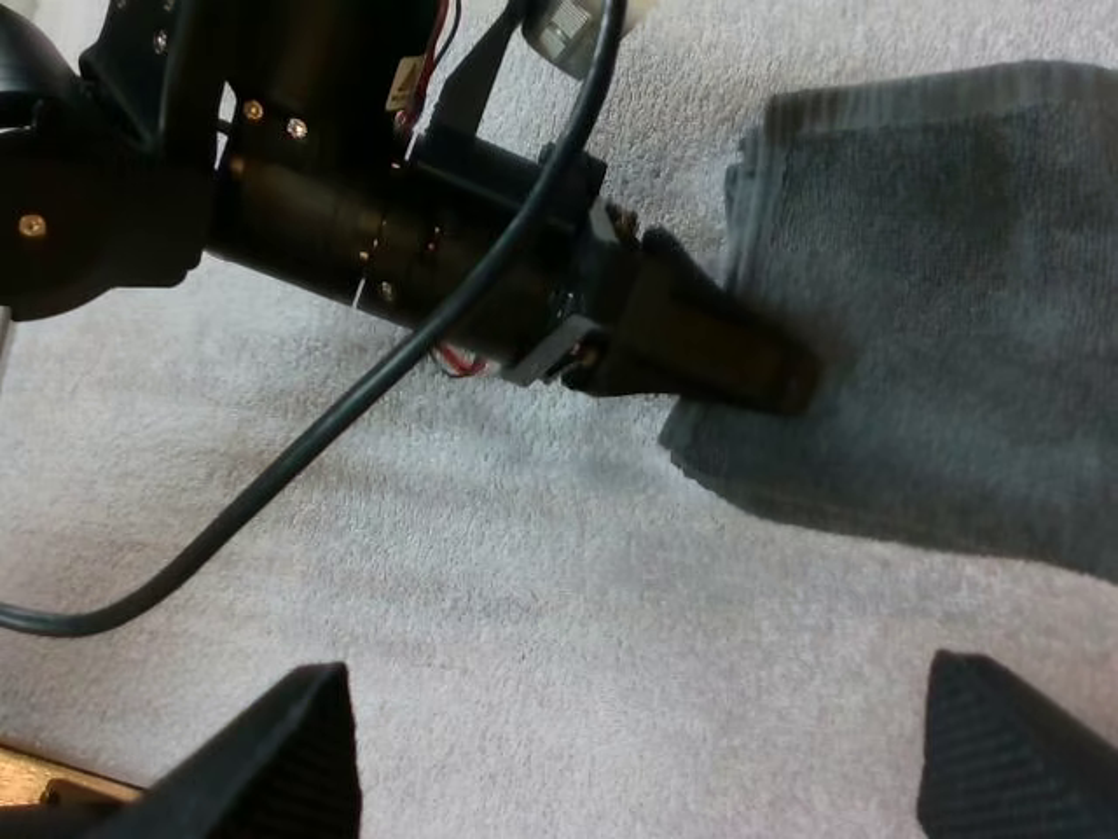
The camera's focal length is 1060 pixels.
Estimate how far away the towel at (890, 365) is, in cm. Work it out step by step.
Real span ≈ 16.6 cm
Endpoints: (890, 83), (890, 539)
Apparent span = 539 - 83 = 456 px
Distance = focal length · real span / apparent span = 1060 · 16.6 / 456 = 38.6 cm
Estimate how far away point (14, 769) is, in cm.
52.9
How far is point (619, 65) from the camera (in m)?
0.457
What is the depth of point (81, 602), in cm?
54.5
